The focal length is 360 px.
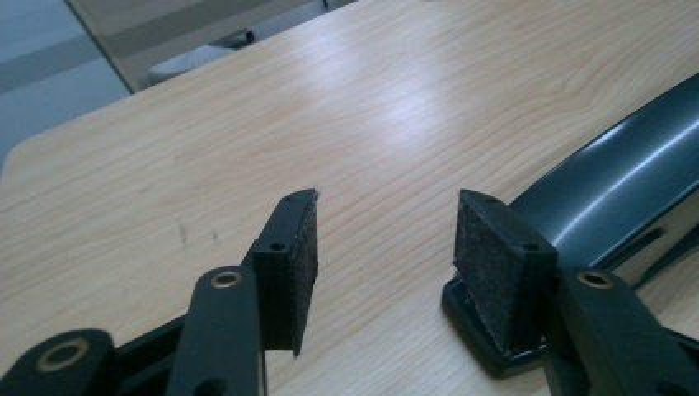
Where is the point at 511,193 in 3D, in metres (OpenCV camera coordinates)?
(0.102, -0.002, 0.226)

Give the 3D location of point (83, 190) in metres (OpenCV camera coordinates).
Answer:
(-0.238, -0.006, 0.317)

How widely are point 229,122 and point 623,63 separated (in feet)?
1.154

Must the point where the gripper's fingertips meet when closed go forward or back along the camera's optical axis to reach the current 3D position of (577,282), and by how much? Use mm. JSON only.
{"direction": "back", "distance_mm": 49}

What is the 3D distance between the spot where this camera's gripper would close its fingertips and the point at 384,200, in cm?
13.0

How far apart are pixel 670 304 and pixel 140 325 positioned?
0.911 feet

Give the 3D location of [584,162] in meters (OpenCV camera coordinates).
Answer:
(0.095, -0.014, 0.145)

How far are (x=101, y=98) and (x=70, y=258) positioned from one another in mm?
1160

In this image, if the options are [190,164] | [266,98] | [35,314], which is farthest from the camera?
[266,98]

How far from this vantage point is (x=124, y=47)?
1.160 meters

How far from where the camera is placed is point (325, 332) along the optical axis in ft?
0.614

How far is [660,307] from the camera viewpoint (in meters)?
0.165

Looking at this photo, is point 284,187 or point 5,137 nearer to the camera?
point 284,187

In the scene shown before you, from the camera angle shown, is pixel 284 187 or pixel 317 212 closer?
pixel 317 212

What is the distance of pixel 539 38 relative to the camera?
0.349m

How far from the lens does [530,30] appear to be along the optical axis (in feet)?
1.196

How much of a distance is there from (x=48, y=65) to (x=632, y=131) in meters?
1.402

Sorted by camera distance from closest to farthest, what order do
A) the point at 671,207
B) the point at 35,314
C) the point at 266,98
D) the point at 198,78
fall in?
the point at 671,207
the point at 35,314
the point at 266,98
the point at 198,78

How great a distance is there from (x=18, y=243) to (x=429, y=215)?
32.1cm

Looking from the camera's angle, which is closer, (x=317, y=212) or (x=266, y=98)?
(x=317, y=212)

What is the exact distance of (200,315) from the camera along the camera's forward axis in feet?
0.200

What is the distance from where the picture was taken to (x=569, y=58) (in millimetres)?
316

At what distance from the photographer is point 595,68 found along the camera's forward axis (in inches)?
11.76

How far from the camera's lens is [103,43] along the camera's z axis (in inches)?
44.05

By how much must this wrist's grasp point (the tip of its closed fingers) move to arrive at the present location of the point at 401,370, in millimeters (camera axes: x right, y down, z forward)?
(15, 74, 54)

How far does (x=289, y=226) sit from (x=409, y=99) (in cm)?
26.0

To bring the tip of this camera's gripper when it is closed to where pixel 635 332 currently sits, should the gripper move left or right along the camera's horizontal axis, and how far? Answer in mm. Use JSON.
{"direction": "right", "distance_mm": 34}
